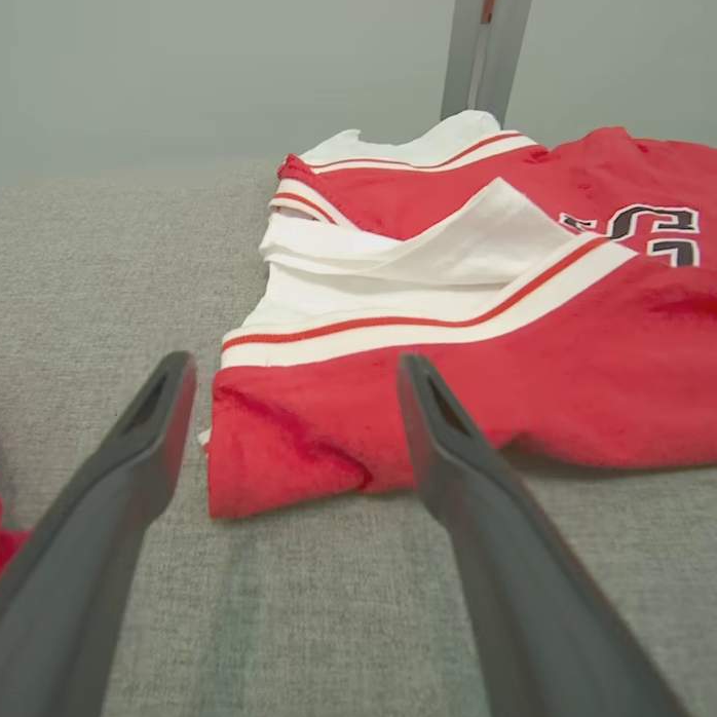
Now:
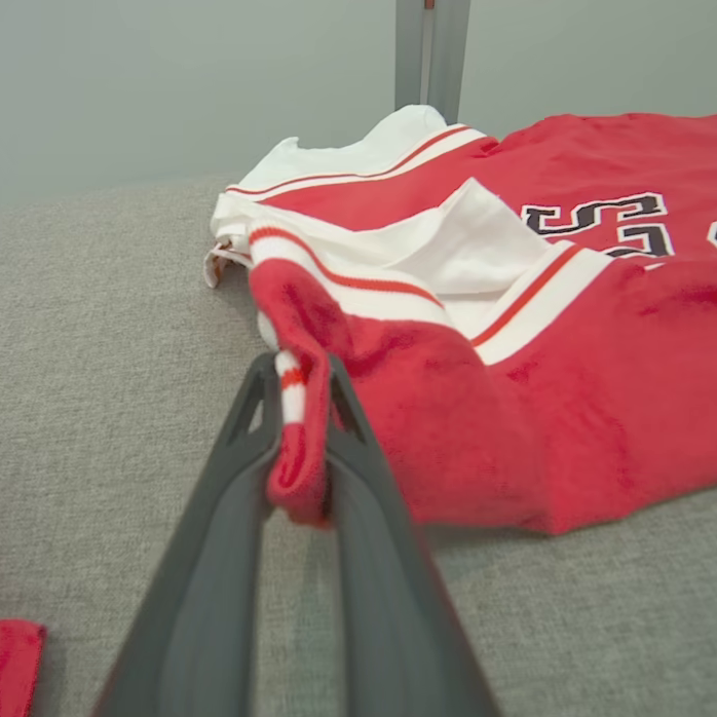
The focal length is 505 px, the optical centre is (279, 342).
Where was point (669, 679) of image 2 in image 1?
[655, 652]
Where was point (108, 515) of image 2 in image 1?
hidden
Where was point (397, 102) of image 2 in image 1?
[445, 105]
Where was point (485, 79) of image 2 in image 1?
[534, 95]
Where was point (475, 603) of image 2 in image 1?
hidden
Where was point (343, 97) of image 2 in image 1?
[392, 98]
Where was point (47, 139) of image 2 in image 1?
[99, 110]
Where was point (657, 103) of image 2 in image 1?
[705, 137]
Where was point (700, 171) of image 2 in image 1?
out of view
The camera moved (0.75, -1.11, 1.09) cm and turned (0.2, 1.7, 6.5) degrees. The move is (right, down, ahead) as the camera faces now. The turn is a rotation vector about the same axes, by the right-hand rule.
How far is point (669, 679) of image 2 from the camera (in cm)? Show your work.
Same point in image 1: (655, 652)
Lens distortion: too large to triangulate
Depth ≈ 10.9 cm
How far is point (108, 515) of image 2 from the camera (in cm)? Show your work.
Same point in image 1: hidden, so can't triangulate
Depth ≈ 15.4 cm
